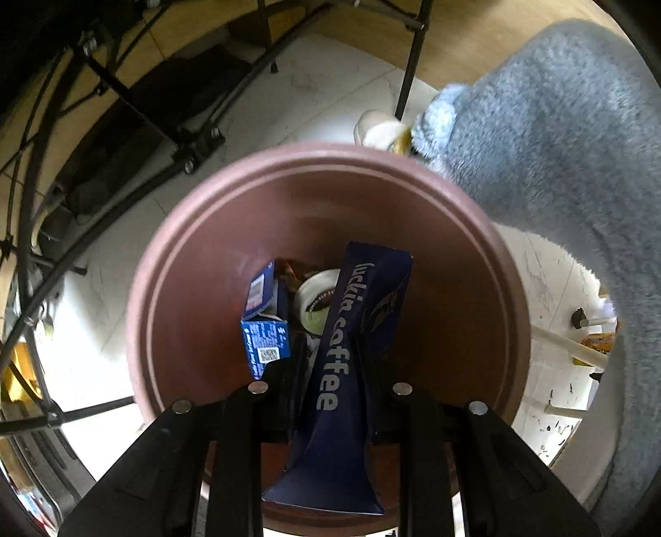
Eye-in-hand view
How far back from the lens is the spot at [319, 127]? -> roughly 21.1 inches
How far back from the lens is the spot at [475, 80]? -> roughly 17.4 inches
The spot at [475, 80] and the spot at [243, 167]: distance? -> roughly 27.5 inches
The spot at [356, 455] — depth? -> roughly 2.4 inches
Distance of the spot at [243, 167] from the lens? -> roughly 5.5 inches
